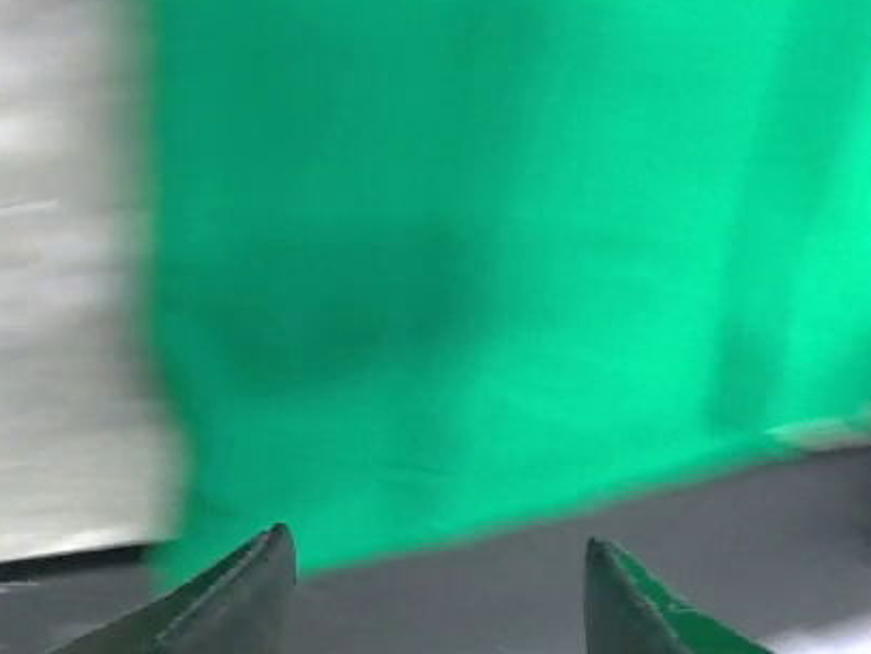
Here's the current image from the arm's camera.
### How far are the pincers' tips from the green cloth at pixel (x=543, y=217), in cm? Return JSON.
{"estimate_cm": 10.1}

